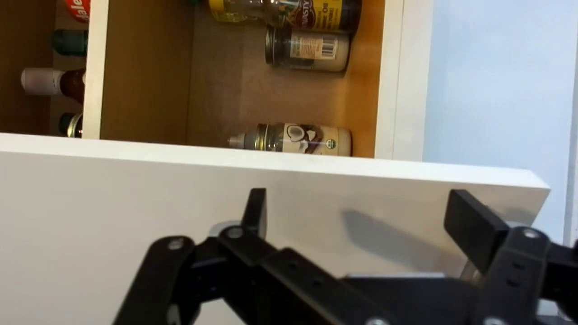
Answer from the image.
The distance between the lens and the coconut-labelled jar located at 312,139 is 0.465 meters.
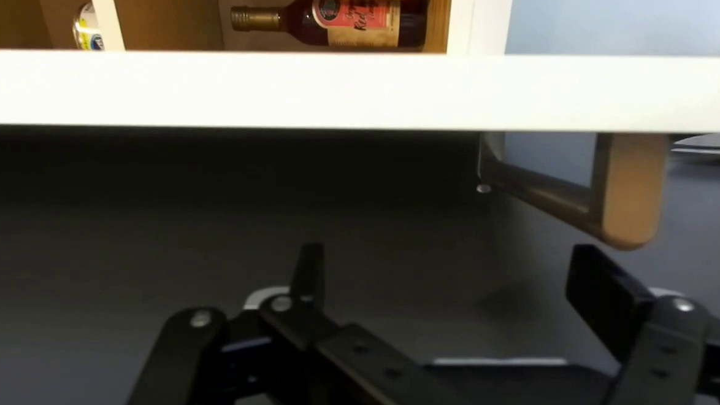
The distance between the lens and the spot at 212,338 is 0.100 meters.
